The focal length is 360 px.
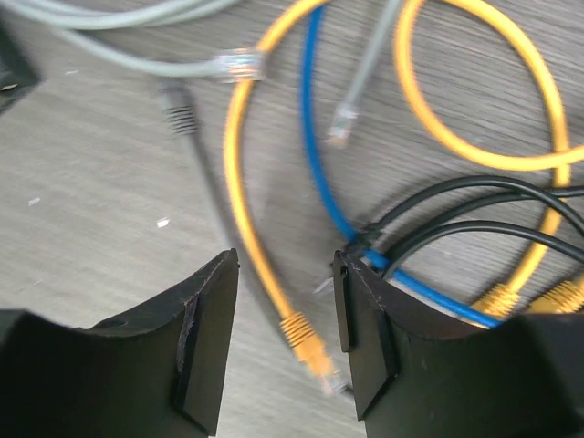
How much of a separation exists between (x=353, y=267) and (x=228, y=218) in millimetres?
96

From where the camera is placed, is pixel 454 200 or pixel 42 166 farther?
pixel 42 166

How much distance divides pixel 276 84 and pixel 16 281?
0.20 meters

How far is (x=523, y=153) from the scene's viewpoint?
17.7 cm

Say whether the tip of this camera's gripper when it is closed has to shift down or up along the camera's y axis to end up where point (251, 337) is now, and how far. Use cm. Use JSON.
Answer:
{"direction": "down", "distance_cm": 5.1}

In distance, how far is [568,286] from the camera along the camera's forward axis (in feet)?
0.59

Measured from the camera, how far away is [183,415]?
80mm

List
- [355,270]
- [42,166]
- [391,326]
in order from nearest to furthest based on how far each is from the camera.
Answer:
[391,326], [355,270], [42,166]

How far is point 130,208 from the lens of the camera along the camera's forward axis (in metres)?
0.20

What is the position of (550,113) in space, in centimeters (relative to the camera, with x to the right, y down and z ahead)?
(12.4, -5.1, 17.1)

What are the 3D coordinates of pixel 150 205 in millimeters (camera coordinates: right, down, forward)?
(-81, -7, 201)

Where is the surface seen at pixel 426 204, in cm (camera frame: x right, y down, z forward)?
(6.9, -0.7, 18.5)

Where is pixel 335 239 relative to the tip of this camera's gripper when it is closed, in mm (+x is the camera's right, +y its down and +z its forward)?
(25, -7, 44)

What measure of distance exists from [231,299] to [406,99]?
5.09 inches

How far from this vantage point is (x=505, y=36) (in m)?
0.17

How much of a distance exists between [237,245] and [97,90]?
0.12 meters

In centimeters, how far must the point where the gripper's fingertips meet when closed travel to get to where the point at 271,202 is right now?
5.3

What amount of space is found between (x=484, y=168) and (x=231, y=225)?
136mm

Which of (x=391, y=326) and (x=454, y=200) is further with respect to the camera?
(x=454, y=200)

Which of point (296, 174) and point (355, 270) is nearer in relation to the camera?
point (355, 270)

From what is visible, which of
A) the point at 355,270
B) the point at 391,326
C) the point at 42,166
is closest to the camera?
the point at 391,326

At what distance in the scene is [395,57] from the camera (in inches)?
6.36

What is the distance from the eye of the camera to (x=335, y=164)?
0.615 feet

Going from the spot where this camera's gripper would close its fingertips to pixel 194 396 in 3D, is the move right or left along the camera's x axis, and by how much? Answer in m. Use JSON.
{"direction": "left", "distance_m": 0.021}

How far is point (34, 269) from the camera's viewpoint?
21.4 cm

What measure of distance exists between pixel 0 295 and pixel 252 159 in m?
0.18

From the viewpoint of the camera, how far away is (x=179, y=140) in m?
0.19
